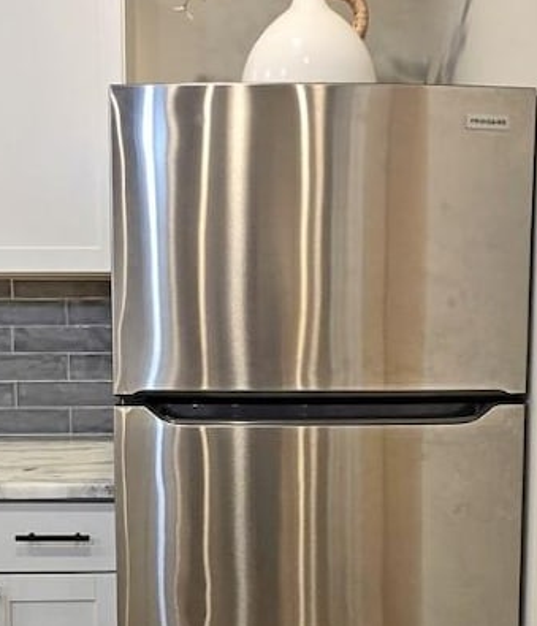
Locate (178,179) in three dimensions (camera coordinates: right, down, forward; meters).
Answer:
(-0.16, -0.23, 1.60)

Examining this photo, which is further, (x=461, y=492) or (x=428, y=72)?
(x=428, y=72)

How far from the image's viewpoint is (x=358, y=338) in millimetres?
1621

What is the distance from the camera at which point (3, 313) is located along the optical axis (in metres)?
2.43

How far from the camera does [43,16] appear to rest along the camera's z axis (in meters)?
2.14

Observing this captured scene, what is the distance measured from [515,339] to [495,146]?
0.34 metres

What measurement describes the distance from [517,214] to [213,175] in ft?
1.79

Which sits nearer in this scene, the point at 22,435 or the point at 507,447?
the point at 507,447

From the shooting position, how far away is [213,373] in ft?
5.27

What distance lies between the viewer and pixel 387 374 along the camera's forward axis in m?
1.63

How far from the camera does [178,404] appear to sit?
164cm

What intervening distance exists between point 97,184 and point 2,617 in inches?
39.3

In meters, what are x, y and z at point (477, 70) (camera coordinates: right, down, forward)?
(0.45, -0.52, 2.05)

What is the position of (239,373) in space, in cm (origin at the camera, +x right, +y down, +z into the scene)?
(-5, 11, 161)

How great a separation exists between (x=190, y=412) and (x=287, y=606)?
15.4 inches

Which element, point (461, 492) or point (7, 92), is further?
point (7, 92)

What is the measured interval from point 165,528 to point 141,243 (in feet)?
1.67

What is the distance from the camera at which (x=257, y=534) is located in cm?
161

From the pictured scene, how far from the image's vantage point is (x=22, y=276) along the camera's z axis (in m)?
2.31

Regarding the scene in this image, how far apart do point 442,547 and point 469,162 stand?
2.26ft

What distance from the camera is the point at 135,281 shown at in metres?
1.60
